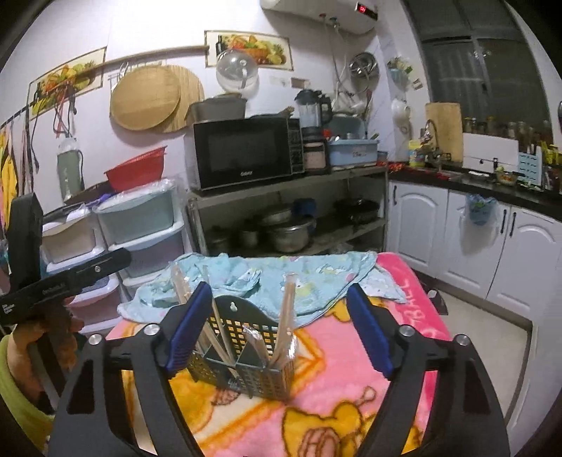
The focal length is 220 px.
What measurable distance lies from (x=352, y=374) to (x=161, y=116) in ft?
3.939

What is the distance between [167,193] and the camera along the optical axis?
0.732m

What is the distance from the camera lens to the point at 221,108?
707 mm

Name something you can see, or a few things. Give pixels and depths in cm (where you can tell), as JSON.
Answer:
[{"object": "green sleeve", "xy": [13, 397]}, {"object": "microwave", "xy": [245, 150], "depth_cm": 78.5}, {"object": "crumpled light-blue cloth", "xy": [281, 277]}, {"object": "pink cartoon blanket", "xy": [351, 397], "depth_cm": 24.4}, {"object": "dark perforated utensil caddy", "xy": [242, 372], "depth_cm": 24.2}]

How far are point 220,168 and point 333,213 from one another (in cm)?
98.7

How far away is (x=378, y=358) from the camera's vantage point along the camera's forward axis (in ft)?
0.234

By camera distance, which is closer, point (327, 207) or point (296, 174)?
point (296, 174)

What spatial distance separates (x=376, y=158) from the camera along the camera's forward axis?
124.2cm

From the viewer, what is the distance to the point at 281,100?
3.856ft

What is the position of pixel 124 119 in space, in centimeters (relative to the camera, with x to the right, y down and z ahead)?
(-75.5, -54.4, 74.6)

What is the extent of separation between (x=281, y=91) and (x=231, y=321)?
1.331 metres

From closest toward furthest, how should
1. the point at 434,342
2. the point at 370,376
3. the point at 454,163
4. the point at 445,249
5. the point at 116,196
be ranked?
the point at 434,342
the point at 370,376
the point at 116,196
the point at 445,249
the point at 454,163

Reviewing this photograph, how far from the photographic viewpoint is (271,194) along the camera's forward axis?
1297 millimetres

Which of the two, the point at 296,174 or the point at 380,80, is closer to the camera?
the point at 296,174

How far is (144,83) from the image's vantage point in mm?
736

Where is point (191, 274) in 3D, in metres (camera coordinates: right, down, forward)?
(-0.257, 0.128, 0.593)

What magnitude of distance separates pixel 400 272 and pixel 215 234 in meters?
0.882

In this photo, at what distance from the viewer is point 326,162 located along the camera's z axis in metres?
0.994
